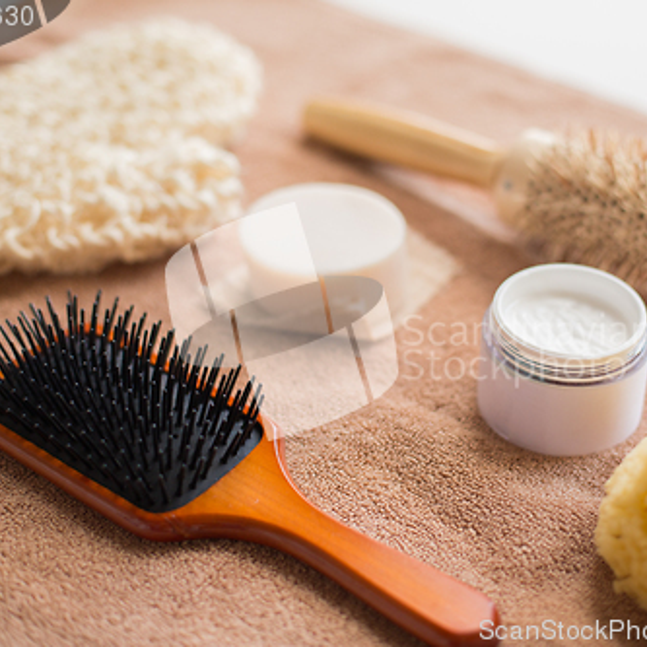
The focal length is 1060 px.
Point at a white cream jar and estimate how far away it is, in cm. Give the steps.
Position in the image: (564, 360)
Opposite edges: (554, 453), (574, 265)
Size in pixels = √((574 - 554)² + (453 - 265)²) = 189 px
Real size ≈ 6.9 cm
Distance from the camera = focal length × real size / size in pixels = 1060 × 6.9 / 189 = 38.7 cm
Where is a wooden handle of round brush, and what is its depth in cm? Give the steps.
Position in the image: (403, 138)
Opposite edges: (304, 113), (498, 164)
Size in pixels = √((498 - 304)² + (164 - 113)²) = 201 px
Real size ≈ 10.0 cm
Distance from the camera = focal length × real size / size in pixels = 1060 × 10.0 / 201 = 52.7 cm
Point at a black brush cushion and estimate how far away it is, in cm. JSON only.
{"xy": [119, 403], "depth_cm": 35.9}
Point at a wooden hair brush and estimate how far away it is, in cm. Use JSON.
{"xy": [591, 197], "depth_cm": 44.3}
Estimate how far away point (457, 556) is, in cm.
35.9
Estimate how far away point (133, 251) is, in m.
0.471
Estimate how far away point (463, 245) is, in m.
0.500
